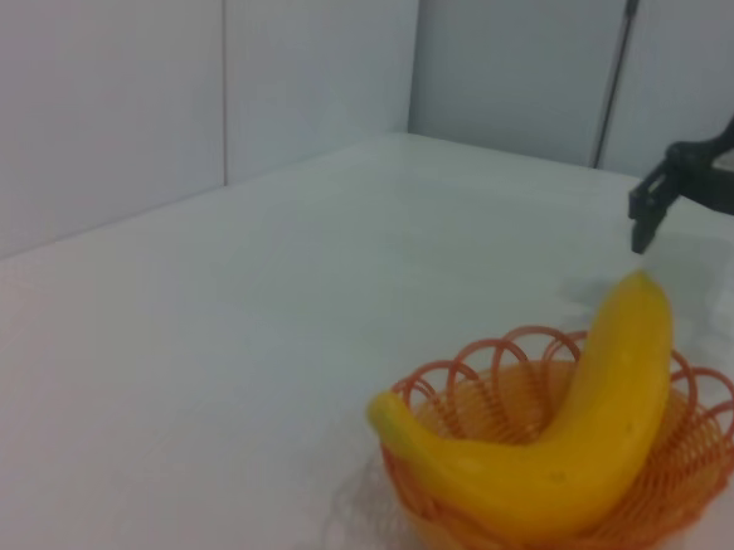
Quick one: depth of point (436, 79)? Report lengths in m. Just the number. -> 1.056
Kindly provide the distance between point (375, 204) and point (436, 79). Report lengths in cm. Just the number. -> 36.3
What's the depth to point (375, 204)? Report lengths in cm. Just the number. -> 76.4
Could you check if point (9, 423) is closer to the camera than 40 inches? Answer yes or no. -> Yes
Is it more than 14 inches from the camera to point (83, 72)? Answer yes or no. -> Yes
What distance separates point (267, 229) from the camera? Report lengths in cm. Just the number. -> 67.8
